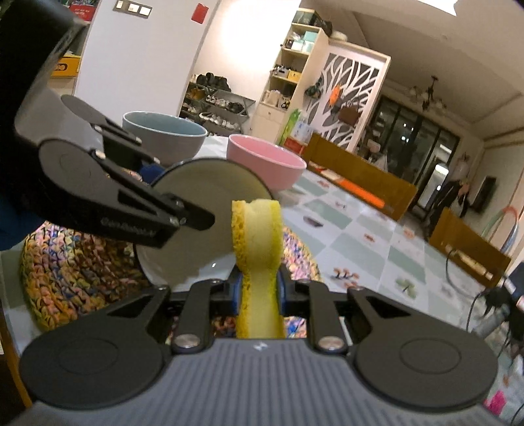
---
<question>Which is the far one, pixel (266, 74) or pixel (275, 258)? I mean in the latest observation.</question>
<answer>pixel (266, 74)</answer>
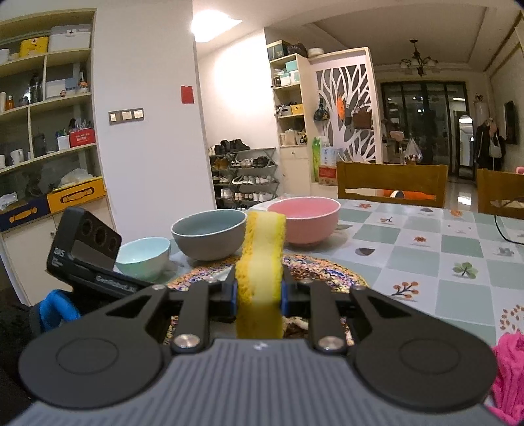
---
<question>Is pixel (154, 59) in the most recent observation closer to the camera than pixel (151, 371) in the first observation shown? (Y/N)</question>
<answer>N</answer>
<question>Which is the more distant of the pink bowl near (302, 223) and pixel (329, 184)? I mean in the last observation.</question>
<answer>pixel (329, 184)</answer>
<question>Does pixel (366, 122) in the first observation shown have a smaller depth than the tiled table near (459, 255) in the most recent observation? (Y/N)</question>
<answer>N</answer>
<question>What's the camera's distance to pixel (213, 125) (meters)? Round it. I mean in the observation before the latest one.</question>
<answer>2.9</answer>
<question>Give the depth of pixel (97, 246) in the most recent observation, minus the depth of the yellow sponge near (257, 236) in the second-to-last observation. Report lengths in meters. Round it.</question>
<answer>0.1</answer>
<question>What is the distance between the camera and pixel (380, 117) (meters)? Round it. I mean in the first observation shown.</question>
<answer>4.6</answer>
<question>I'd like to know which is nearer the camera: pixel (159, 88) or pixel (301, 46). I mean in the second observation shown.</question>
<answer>pixel (159, 88)</answer>
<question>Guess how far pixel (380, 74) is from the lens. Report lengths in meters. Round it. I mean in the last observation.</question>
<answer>4.0</answer>
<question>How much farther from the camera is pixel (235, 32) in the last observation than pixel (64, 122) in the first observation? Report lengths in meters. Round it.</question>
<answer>2.5</answer>
